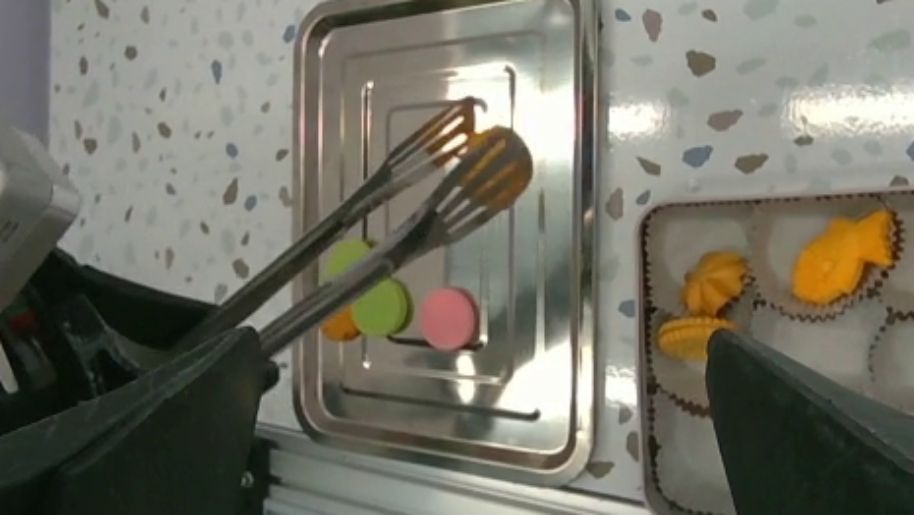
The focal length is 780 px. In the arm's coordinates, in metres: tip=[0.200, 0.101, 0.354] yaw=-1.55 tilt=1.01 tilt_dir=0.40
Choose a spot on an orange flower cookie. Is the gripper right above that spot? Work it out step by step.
Orange flower cookie: pixel (716, 282)
Where the gripper would land: (779, 299)
Gap right in the picture ≈ -0.033 m
Gap up in the picture ≈ 0.010 m
Picture right, in the arm's axes = (cos(yaw), sin(yaw)) = (cos(-1.55), sin(-1.55)) = (0.021, -1.000)
Picture up, in the arm's axes = (-sin(yaw), cos(yaw)) = (1.000, 0.021)
Move = gap right × picture right + gap up × picture up = -0.033 × (0.021, -1.000) + 0.010 × (1.000, 0.021) = (0.009, 0.033) m
New position = tip + move = (0.200, 0.101) + (0.009, 0.033) = (0.209, 0.134) m
Length of the move = √(0.009² + 0.033²) = 0.034 m
Lined up (within 0.02 m)? 0.034 ≥ 0.02, so no
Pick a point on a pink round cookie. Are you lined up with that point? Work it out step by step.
Pink round cookie: pixel (449, 311)
Where the gripper would land: (779, 299)
Gap right in the picture ≈ -0.228 m
Gap up in the picture ≈ -0.012 m
Picture right, in the arm's axes = (cos(yaw), sin(yaw)) = (cos(-1.55), sin(-1.55)) = (0.021, -1.000)
Picture up, in the arm's axes = (-sin(yaw), cos(yaw)) = (1.000, 0.021)
Move = gap right × picture right + gap up × picture up = -0.228 × (0.021, -1.000) + (-0.012) × (1.000, 0.021) = (-0.017, 0.228) m
New position = tip + move = (0.200, 0.101) + (-0.017, 0.228) = (0.183, 0.329) m
Length of the move = √((-0.017)² + 0.228²) = 0.229 m
Lined up (within 0.02 m)? 0.229 ≥ 0.02, so no
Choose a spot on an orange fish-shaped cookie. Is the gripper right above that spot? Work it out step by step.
Orange fish-shaped cookie: pixel (830, 270)
Where the gripper would land: (779, 299)
Gap right in the picture ≈ 0.026 m
Gap up in the picture ≈ 0.016 m
Picture right, in the arm's axes = (cos(yaw), sin(yaw)) = (cos(-1.55), sin(-1.55)) = (0.021, -1.000)
Picture up, in the arm's axes = (-sin(yaw), cos(yaw)) = (1.000, 0.021)
Move = gap right × picture right + gap up × picture up = 0.026 × (0.021, -1.000) + 0.016 × (1.000, 0.021) = (0.017, -0.026) m
New position = tip + move = (0.200, 0.101) + (0.017, -0.026) = (0.217, 0.075) m
Length of the move = √(0.017² + (-0.026)²) = 0.031 m
Lined up (within 0.02 m)? 0.031 ≥ 0.02, so no
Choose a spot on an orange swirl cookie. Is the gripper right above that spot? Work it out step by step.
Orange swirl cookie: pixel (685, 335)
Where the gripper would land: (779, 299)
Gap right in the picture ≈ -0.046 m
Gap up in the picture ≈ -0.020 m
Picture right, in the arm's axes = (cos(yaw), sin(yaw)) = (cos(-1.55), sin(-1.55)) = (0.021, -1.000)
Picture up, in the arm's axes = (-sin(yaw), cos(yaw)) = (1.000, 0.021)
Move = gap right × picture right + gap up × picture up = -0.046 × (0.021, -1.000) + (-0.020) × (1.000, 0.021) = (-0.021, 0.046) m
New position = tip + move = (0.200, 0.101) + (-0.021, 0.046) = (0.179, 0.147) m
Length of the move = √((-0.021)² + 0.046²) = 0.051 m
Lined up (within 0.02 m)? 0.051 ≥ 0.02, so no
